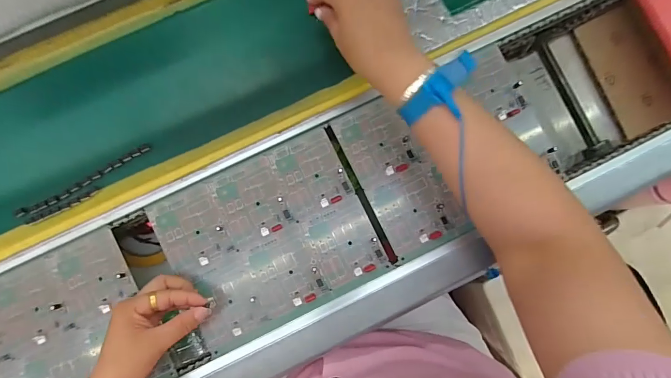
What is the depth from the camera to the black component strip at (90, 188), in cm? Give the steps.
Edges: (16, 218), (152, 148)
Physical size parallel to the image plane ≈ 16.2 cm
Size in pixels = √((152 - 16)² + (218 - 148)²) = 153 px
Focal length ≈ 360 px
Distance = focal length · physical size / size in pixels = 360 · 16.2 / 153 = 38.1 cm
